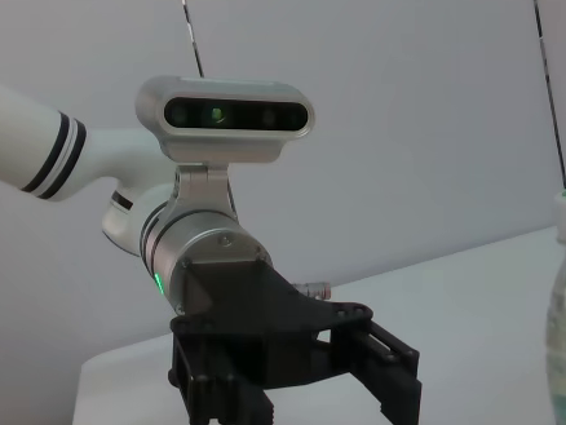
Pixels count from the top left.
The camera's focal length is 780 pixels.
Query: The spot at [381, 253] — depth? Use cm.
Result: The depth is 92.3 cm.
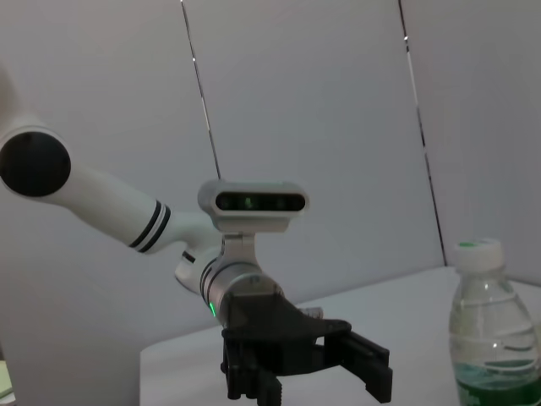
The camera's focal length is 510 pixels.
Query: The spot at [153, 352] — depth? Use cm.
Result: The depth is 82.9 cm.
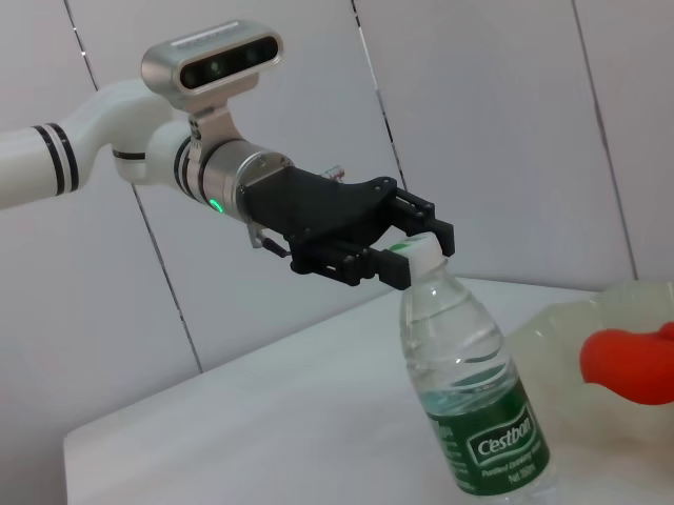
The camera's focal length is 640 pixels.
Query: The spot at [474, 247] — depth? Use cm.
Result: The depth is 94.4 cm.
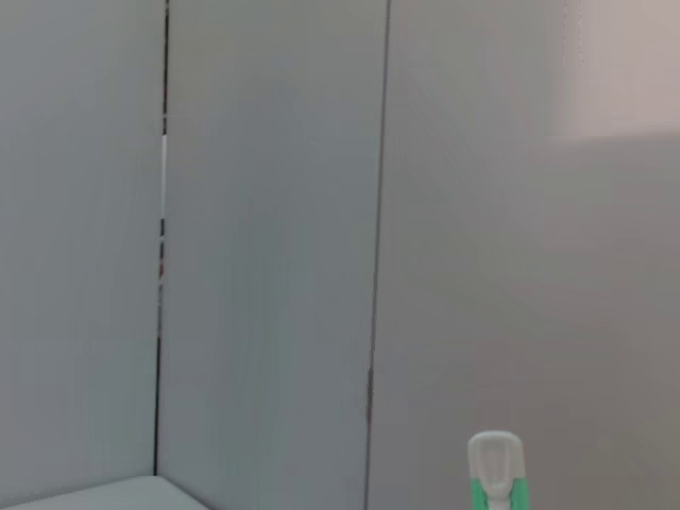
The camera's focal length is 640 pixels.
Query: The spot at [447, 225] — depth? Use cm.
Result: The depth is 51.8 cm.
